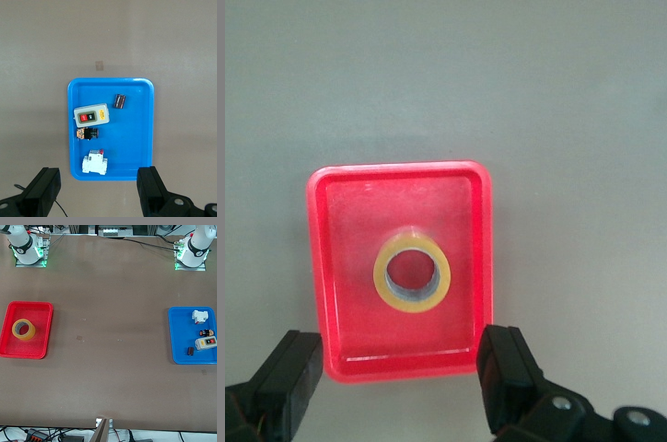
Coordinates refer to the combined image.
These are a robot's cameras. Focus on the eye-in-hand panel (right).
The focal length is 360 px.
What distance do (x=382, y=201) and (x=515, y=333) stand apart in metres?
0.41

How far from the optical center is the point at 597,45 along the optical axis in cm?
54.1

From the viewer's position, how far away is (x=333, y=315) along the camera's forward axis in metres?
0.54

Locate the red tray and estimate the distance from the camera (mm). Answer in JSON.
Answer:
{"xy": [331, 276], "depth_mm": 534}

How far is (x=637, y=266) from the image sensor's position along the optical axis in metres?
0.61

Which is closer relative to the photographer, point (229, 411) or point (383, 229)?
point (229, 411)

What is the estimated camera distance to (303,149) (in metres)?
0.51

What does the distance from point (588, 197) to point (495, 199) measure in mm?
151

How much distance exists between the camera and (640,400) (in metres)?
0.65

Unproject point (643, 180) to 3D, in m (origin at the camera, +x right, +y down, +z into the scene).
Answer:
(0.315, -0.065, 0.585)

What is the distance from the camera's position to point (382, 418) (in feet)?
1.93

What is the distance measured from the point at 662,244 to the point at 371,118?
1.681 ft

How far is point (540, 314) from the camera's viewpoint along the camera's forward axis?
59.9cm

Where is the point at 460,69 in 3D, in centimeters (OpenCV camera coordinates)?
(2.0, -22.0, 51.9)

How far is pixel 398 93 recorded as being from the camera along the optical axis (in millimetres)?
512

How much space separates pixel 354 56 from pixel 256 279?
1.182 feet

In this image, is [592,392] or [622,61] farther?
[592,392]

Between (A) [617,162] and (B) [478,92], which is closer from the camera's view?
(B) [478,92]
